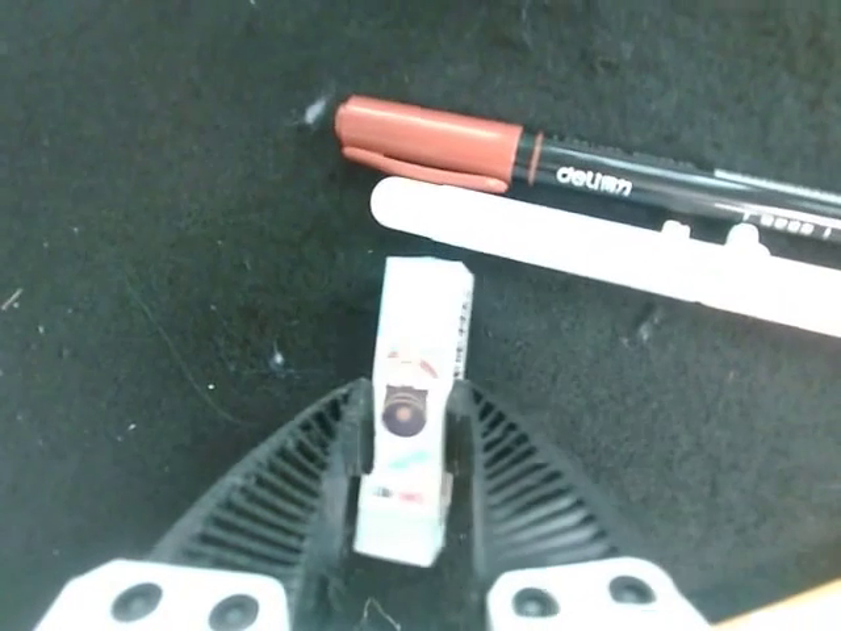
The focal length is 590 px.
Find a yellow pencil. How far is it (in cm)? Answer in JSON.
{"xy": [802, 607], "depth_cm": 12.2}
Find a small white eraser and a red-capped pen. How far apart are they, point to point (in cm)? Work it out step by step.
Small white eraser: pixel (421, 316), depth ≈ 12.9 cm
Red-capped pen: pixel (434, 138), depth ≈ 13.3 cm
Gap across the image ≈ 4.0 cm
Depth gap = 13.3 − 12.9 = 0.4 cm
Total distance = √(gap across the image² + depth gap²) = √(4.0² + 0.4²) = 4.0 cm
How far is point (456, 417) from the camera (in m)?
0.120
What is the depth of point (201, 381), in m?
0.145
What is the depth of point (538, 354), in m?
0.136
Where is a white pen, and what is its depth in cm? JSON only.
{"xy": [591, 250], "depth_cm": 12.8}
